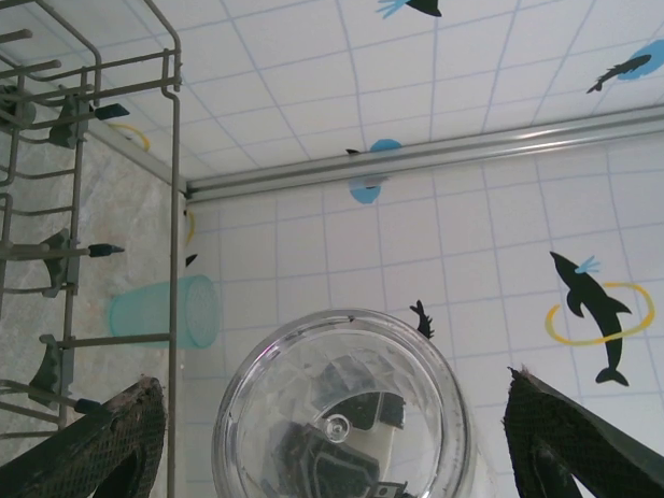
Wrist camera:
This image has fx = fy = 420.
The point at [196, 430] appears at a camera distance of 583 mm.
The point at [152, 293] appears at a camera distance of 431 mm.
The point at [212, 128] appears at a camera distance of 539 mm.
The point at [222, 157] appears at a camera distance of 615 mm.
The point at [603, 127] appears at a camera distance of 579 mm.
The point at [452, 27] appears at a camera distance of 403 mm.
